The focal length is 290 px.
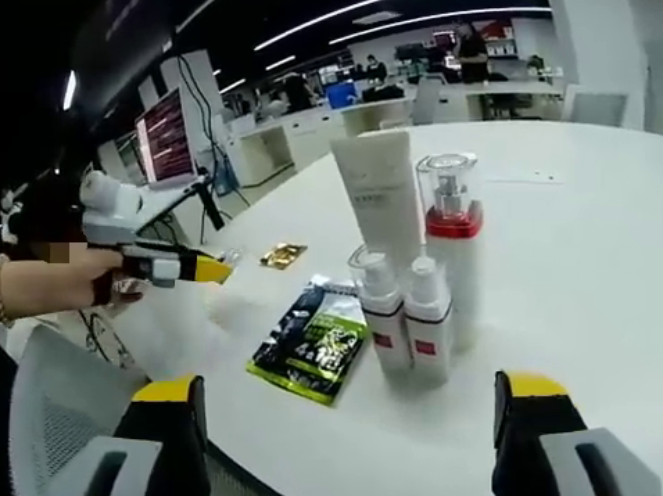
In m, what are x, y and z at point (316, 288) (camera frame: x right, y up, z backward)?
(-0.019, -0.053, -0.380)

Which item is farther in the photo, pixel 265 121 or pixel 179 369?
pixel 265 121

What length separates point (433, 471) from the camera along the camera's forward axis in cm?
15.4

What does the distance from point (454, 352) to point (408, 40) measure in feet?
19.48

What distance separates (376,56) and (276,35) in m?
1.96

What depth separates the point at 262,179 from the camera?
385.9 cm

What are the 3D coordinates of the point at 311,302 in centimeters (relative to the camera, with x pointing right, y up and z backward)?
(-2.5, -6.7, -35.5)

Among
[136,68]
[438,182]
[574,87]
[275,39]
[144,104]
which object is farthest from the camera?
[275,39]

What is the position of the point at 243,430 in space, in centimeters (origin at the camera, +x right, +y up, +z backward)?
(-8.5, -17.0, -22.8)

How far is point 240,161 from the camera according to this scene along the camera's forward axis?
143.09 inches

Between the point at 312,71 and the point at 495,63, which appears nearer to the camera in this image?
the point at 495,63

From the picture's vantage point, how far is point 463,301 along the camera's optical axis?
20.6 cm

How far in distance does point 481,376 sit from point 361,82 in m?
3.22

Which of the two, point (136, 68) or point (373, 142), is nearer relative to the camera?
point (373, 142)

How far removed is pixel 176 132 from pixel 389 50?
217.79 inches

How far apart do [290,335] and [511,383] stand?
10.33 inches

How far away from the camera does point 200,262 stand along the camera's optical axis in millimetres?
308

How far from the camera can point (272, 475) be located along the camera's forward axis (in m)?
0.18

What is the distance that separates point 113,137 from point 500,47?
7163 mm

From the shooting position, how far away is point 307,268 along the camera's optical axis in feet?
1.42

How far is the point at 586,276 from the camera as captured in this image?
238 millimetres

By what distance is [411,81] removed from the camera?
183.71 inches

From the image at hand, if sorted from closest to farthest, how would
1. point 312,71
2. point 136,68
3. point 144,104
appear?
point 136,68, point 144,104, point 312,71
